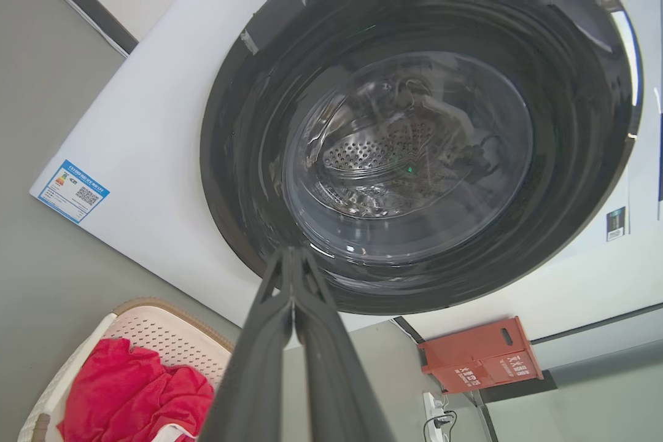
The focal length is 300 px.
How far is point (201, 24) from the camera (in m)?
0.28
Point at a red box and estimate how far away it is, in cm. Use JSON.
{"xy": [481, 358], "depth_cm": 118.6}
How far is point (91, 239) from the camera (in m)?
0.52
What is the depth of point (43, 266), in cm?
44.4
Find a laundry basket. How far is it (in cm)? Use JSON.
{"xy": [145, 321], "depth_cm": 43.5}
